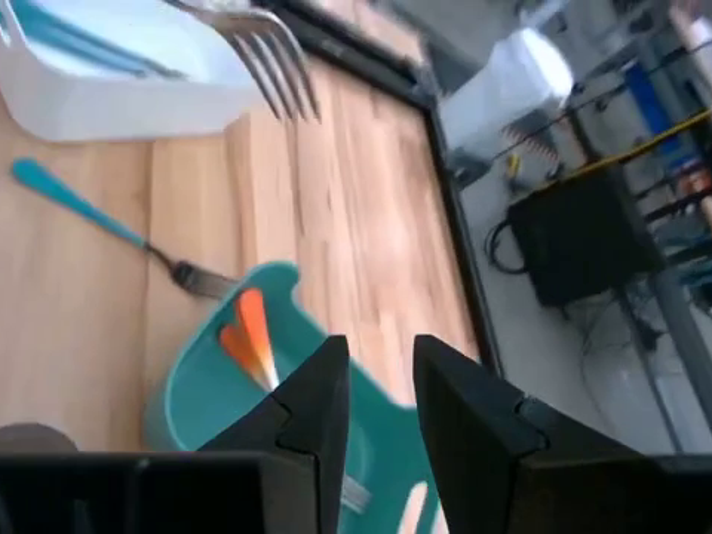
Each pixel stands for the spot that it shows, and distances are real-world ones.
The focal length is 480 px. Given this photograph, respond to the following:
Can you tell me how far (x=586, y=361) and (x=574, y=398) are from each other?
1.069 ft

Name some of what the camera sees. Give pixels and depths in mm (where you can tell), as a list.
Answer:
- white tray (94, 74)
- teal tray (205, 401): 328 mm
- blue-handled fork (94, 215): 329 mm

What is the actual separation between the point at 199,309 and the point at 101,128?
149mm

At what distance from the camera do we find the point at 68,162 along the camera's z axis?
332 millimetres

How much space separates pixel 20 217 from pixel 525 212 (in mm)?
2514

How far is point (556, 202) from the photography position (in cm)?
243.4

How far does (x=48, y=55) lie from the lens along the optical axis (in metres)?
0.352

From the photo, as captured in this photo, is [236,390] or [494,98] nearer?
[236,390]

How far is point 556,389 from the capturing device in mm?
2329

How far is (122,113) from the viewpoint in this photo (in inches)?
13.12

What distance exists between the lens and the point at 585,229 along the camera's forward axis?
233.5cm

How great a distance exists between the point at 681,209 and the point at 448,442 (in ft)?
10.328

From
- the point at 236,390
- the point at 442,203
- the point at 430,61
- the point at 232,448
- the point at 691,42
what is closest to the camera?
the point at 232,448

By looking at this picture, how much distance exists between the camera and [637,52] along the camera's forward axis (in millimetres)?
4218

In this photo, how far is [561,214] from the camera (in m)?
2.409

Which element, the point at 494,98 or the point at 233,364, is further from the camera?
the point at 494,98

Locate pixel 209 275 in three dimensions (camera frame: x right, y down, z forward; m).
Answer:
(-0.115, 0.006, 0.372)

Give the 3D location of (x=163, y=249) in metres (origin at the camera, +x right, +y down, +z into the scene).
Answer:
(-0.145, -0.013, 0.356)
